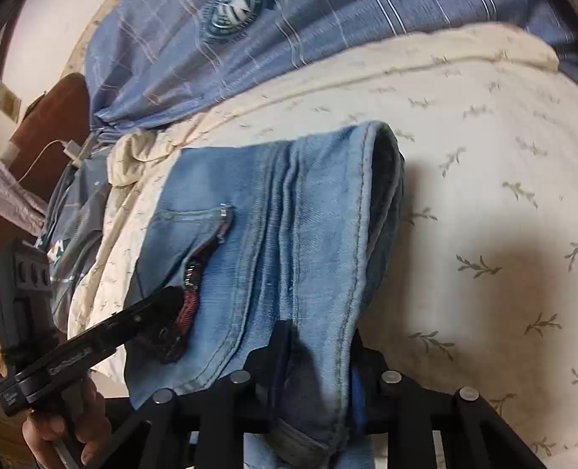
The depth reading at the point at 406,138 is 18 cm.
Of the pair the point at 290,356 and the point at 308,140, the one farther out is the point at 308,140.
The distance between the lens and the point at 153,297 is 15 cm.
